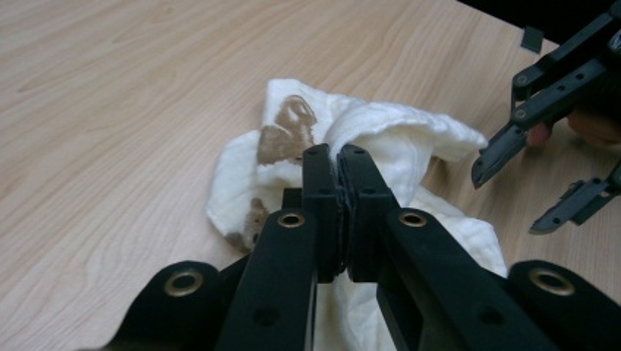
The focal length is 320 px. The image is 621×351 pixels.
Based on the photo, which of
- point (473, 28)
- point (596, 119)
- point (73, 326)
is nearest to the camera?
point (73, 326)

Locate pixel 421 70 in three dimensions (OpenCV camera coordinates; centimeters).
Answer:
(10.1, -9.6, 29.0)

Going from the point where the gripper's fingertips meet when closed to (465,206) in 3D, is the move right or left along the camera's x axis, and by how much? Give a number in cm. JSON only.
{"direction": "right", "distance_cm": 9.5}

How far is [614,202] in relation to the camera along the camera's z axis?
0.771 feet

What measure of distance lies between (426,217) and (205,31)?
275 mm

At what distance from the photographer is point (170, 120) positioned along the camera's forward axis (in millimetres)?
222

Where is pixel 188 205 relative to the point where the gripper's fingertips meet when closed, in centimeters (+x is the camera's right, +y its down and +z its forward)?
(-8.3, 1.6, 7.8)

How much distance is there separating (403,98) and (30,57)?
29.0cm

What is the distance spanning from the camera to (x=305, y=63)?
10.79 inches

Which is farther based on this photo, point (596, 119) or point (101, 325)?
point (596, 119)

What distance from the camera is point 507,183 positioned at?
23.1cm

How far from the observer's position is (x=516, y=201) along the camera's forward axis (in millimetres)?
224

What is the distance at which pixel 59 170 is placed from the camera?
191mm

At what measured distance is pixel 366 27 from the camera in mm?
318

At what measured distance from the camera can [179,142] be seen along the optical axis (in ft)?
0.699

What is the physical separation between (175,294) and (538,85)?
237 millimetres

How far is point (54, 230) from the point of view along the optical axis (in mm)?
172

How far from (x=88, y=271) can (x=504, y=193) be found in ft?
0.865

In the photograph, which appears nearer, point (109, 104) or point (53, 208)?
point (53, 208)

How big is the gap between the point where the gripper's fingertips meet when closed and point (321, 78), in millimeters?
176

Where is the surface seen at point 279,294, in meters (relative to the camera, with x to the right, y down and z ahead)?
(-0.005, 0.020, 0.054)

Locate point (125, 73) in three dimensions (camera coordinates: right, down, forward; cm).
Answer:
(-14.1, -7.8, 24.1)

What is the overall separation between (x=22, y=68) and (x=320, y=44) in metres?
0.231

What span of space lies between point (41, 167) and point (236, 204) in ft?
0.399

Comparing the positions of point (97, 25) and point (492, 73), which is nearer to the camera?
point (97, 25)

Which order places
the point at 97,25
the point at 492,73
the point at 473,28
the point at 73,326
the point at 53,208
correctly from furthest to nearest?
the point at 473,28
the point at 492,73
the point at 97,25
the point at 53,208
the point at 73,326

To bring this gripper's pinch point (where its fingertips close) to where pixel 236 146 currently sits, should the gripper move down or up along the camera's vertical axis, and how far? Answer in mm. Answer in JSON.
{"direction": "up", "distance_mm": 21}
